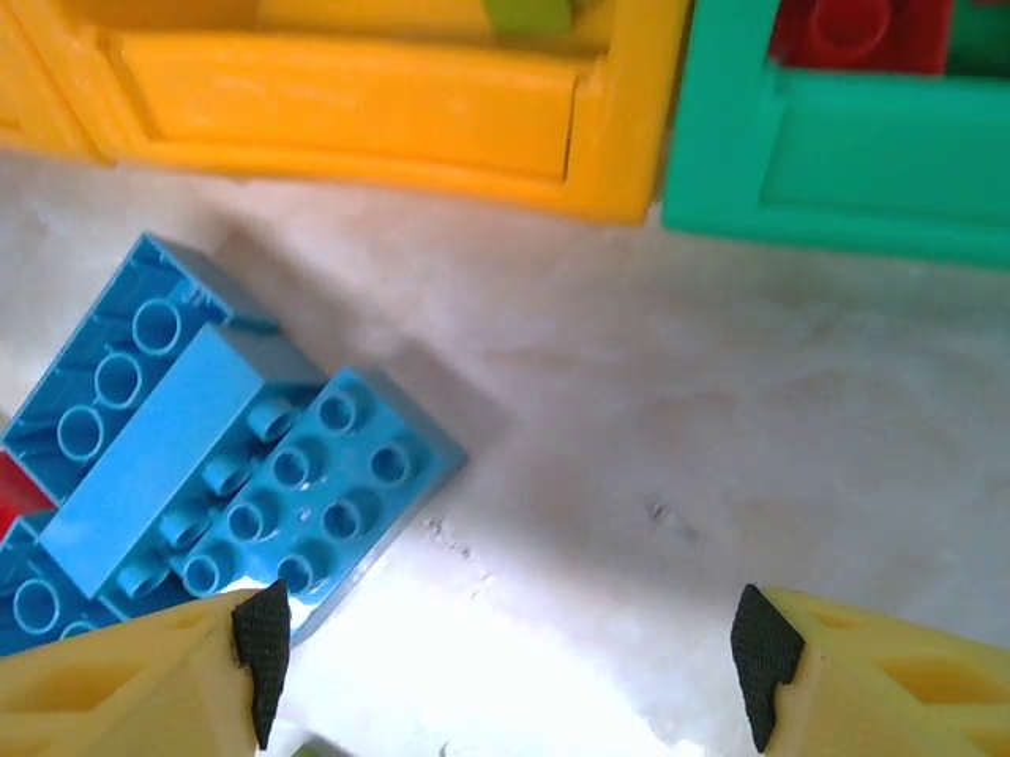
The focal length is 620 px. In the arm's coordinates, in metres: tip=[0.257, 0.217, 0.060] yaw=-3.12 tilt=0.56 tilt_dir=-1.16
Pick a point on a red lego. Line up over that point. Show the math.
Red lego: pixel (22, 497)
Going straight down, the gripper lands at: (559, 550)
Gap right in the image ≈ -0.139 m
Gap up in the image ≈ 0.010 m
Image right, in the arm's axes = (cos(yaw), sin(yaw)) = (cos(-3.12), sin(-3.12)) = (-1.000, -0.022)
Image up, in the arm's axes = (-sin(yaw), cos(yaw)) = (0.022, -1.000)
Move = gap right * image right + gap up * image up = -0.139 * (-1.000, -0.022) + 0.010 * (0.022, -1.000) = (0.139, -0.007) m
Target = tip + move = (0.257, 0.217) + (0.139, -0.007) = (0.396, 0.210) m
Distance to move = sqrt(0.139^2 + (-0.007)^2) = 0.139 m
Lined up before moving (within 0.02 m)? 0.139 >= 0.02, so no
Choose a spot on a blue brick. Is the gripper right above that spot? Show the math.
Blue brick: pixel (166, 290)
Going straight down, the gripper lands at: (559, 550)
Gap right in the image ≈ -0.094 m
Gap up in the image ≈ 0.061 m
Image right, in the arm's axes = (cos(yaw), sin(yaw)) = (cos(-3.12), sin(-3.12)) = (-1.000, -0.022)
Image up, in the arm's axes = (-sin(yaw), cos(yaw)) = (0.022, -1.000)
Move = gap right * image right + gap up * image up = -0.094 * (-1.000, -0.022) + 0.061 * (0.022, -1.000) = (0.095, -0.059) m
Target = tip + move = (0.257, 0.217) + (0.095, -0.059) = (0.352, 0.158) m
Distance to move = sqrt(0.095^2 + (-0.059)^2) = 0.112 m
Lined up (within 0.02 m)? 0.112 >= 0.02, so no
